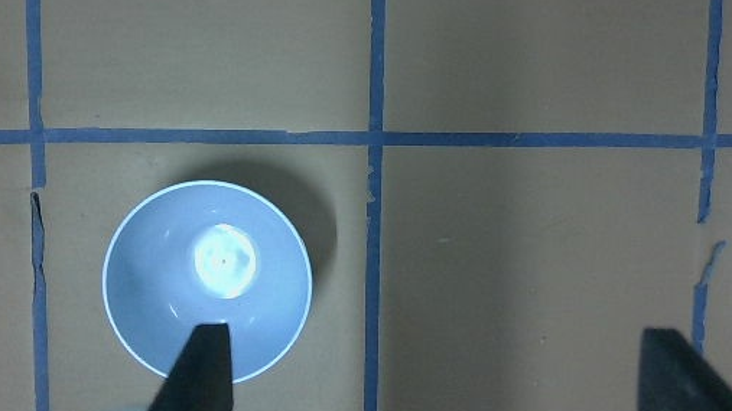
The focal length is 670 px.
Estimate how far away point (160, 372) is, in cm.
45.3
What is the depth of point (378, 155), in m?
0.484
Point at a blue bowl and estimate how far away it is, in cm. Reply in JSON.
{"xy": [204, 251], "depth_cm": 48.6}
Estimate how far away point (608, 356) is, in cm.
49.7
